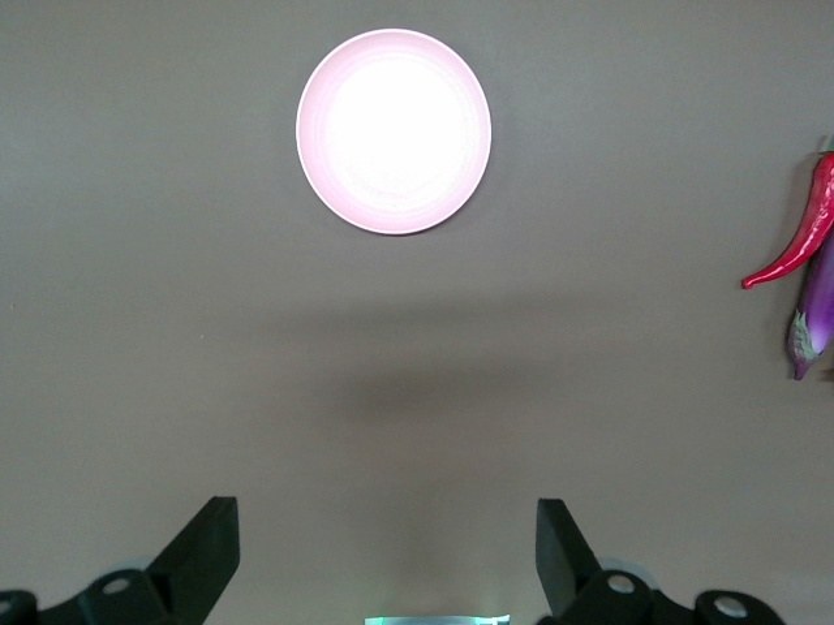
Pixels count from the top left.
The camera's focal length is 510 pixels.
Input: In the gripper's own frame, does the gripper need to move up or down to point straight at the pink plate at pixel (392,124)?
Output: To aim directly at the pink plate at pixel (392,124), the end effector must shift, in its own frame, up.
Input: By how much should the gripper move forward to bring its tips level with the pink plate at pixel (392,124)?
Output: The pink plate at pixel (392,124) is 37.6 cm ahead.
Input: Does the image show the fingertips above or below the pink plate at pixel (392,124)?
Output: In the image, the fingertips are below the pink plate at pixel (392,124).
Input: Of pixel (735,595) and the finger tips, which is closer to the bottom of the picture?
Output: Pixel (735,595) is nearer the bottom of the picture than the finger tips.
